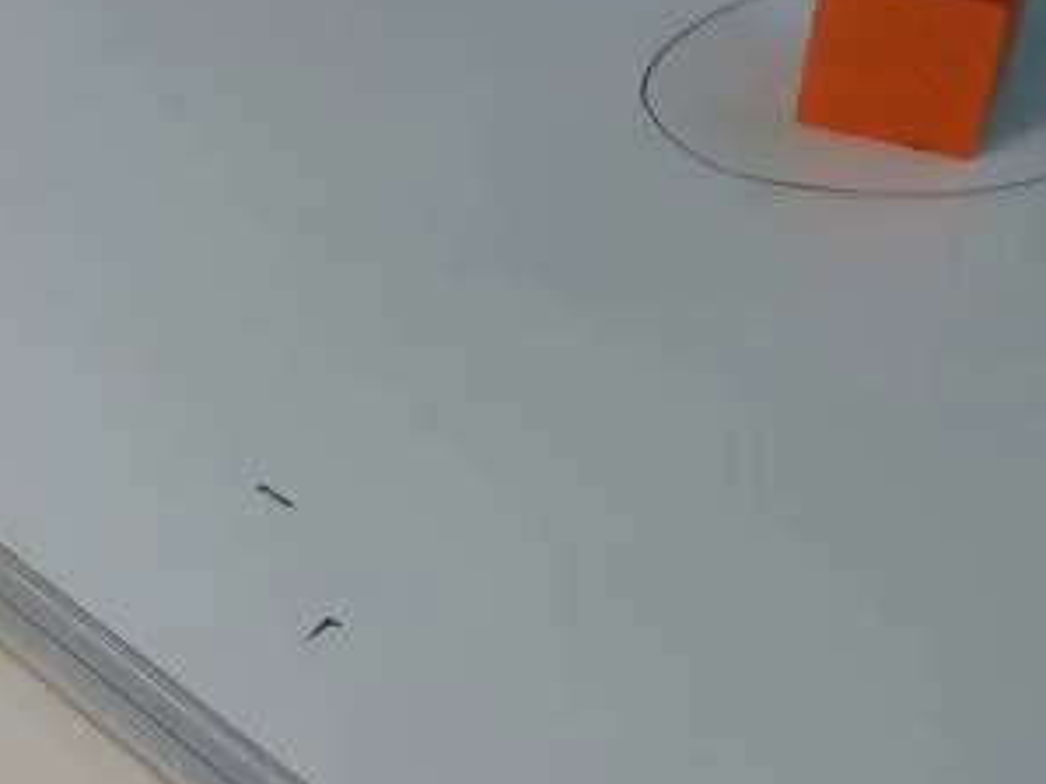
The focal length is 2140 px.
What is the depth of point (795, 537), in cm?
50.0
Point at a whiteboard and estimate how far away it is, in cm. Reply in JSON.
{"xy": [907, 635], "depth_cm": 48.1}
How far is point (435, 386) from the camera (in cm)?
53.4
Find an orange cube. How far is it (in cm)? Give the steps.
Pixel: (907, 61)
Opposite edges: (813, 32), (1002, 67)
Apparent size = sqrt((1002 - 813)^2 + (67 - 32)^2) = 192 px
Actual size: about 4.9 cm
Depth = focal length * actual size / apparent size = 2140 * 4.9 / 192 = 54.6 cm
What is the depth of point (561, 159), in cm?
58.7
